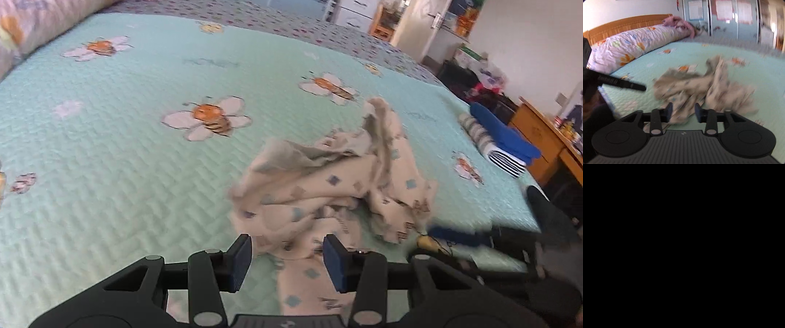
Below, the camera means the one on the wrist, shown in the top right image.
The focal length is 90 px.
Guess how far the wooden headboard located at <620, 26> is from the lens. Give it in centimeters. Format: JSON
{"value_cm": 84}
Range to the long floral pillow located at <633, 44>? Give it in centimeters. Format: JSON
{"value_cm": 66}
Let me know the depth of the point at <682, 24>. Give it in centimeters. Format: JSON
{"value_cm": 115}
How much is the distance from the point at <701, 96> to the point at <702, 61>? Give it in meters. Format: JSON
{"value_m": 0.37}
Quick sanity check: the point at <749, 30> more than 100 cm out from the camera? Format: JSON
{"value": true}
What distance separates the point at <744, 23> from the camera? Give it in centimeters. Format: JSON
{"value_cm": 156}
